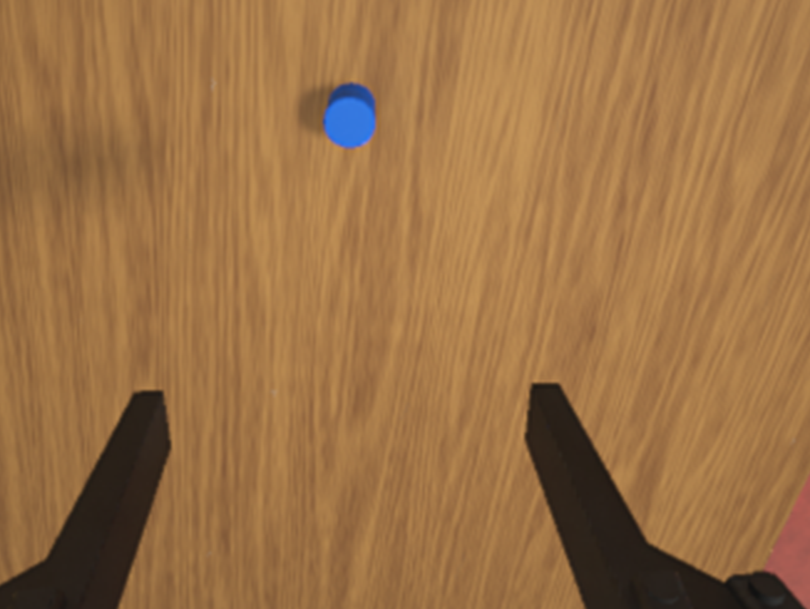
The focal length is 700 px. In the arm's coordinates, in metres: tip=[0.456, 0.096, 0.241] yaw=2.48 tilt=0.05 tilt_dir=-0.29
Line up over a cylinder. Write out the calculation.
Cylinder: at (349, 115)
Going straight down, the gripper lands at: (365, 113)
Offset right in the image ≈ -0.009 m
Offset up in the image ≈ 0.000 m
Image right, in the arm's axes = (cos(yaw), sin(yaw)) = (cos(2.48), sin(2.48)) = (-0.789, 0.614)
Image up, in the arm's axes = (-sin(yaw), cos(yaw)) = (-0.614, -0.789)
Move = offset right × image right + offset up × image up = -0.009 × (-0.789, 0.614) + 0.000 × (-0.614, -0.789) = (0.007, -0.006) m
Target = tip + move = (0.456, 0.096) + (0.007, -0.006) = (0.463, 0.090) m
Distance to move = √(0.007² + (-0.006)²) = 0.009 m
Lined up already (within 0.02 m)? 0.009 < 0.02, so yes
